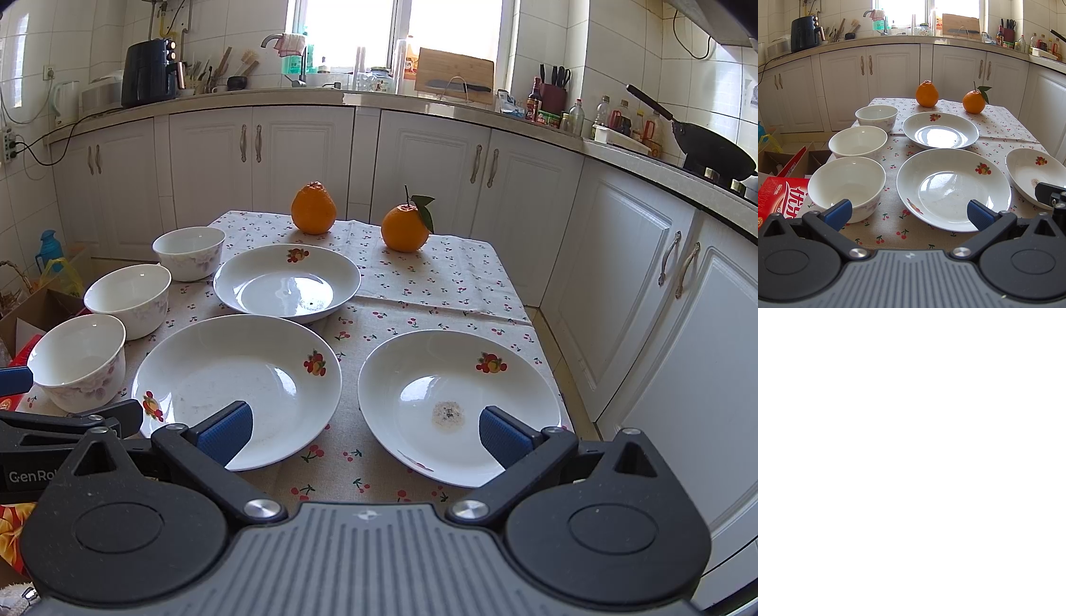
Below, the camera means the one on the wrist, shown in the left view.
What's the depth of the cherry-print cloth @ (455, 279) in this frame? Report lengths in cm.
54.1 cm.
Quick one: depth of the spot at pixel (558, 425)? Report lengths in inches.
10.5 in.
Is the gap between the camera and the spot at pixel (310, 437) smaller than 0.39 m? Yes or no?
Yes.
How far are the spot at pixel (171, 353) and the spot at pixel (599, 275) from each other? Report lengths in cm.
114.6 cm.
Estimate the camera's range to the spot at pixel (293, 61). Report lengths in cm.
129.7 cm.
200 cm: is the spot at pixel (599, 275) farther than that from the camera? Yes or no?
No.
